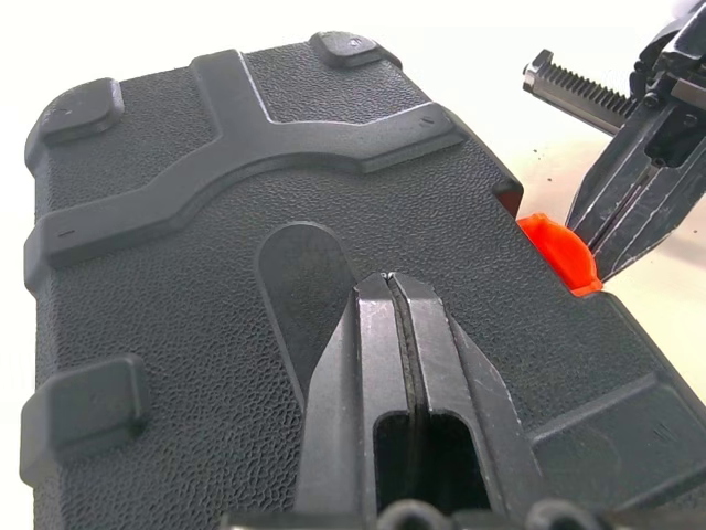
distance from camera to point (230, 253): 11.7 centimeters
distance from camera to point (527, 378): 9.8 centimeters
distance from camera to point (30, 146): 15.4 centimeters
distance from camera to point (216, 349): 10.4 centimeters
